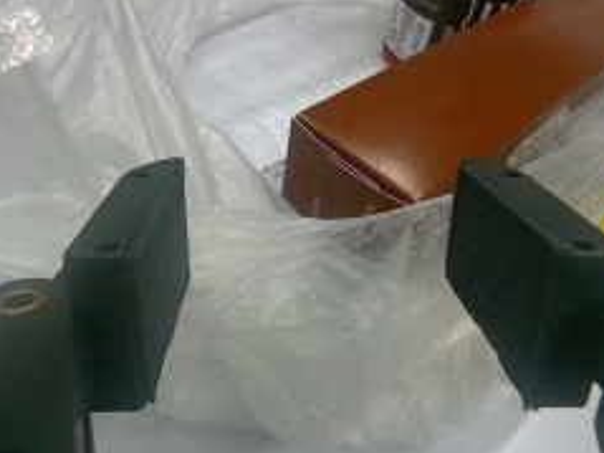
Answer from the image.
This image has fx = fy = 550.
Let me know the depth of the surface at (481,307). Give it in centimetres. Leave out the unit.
9.7
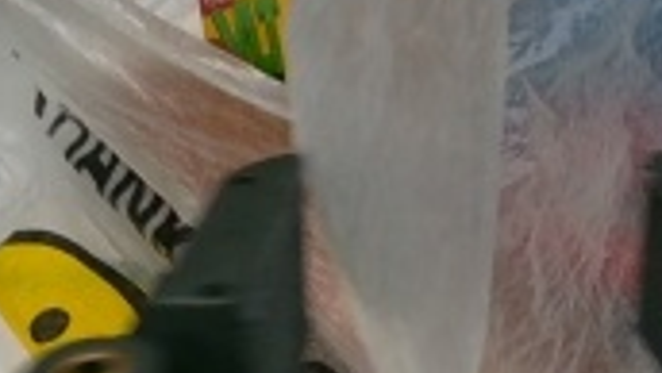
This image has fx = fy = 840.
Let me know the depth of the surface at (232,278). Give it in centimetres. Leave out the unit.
7.5
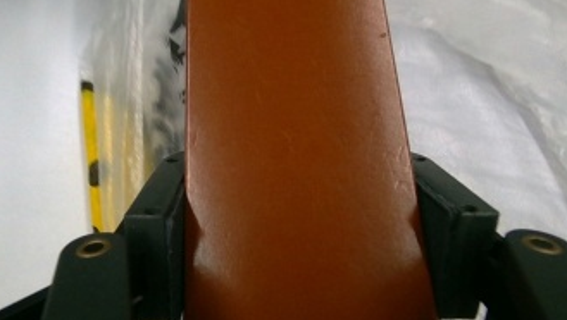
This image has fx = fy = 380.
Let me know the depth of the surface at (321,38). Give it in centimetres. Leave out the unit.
8.7
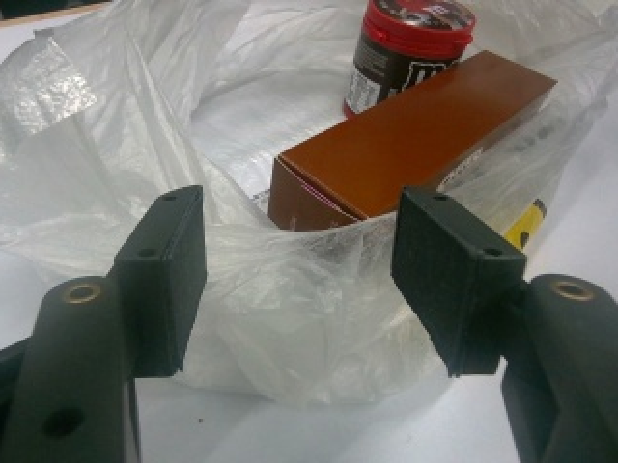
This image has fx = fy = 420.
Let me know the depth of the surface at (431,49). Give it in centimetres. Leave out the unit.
24.2
